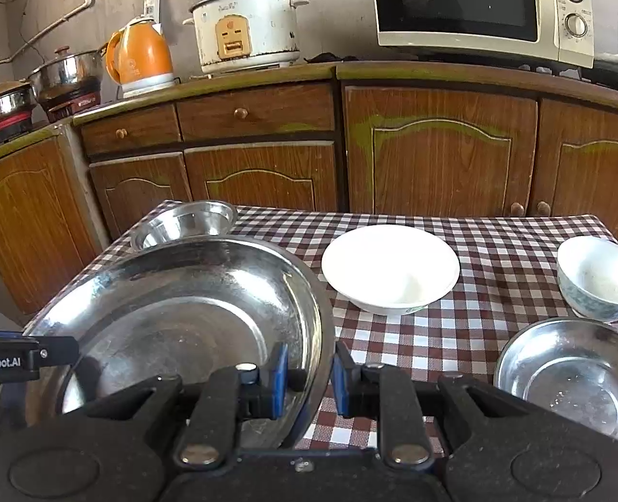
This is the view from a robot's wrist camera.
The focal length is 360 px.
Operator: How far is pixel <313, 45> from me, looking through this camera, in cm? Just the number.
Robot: 103.7
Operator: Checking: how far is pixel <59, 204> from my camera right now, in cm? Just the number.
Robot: 92.4
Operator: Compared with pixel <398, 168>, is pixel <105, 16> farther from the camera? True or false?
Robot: true
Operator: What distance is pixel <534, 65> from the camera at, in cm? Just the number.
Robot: 59.4
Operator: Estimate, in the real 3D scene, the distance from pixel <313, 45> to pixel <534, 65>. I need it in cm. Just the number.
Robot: 70.5
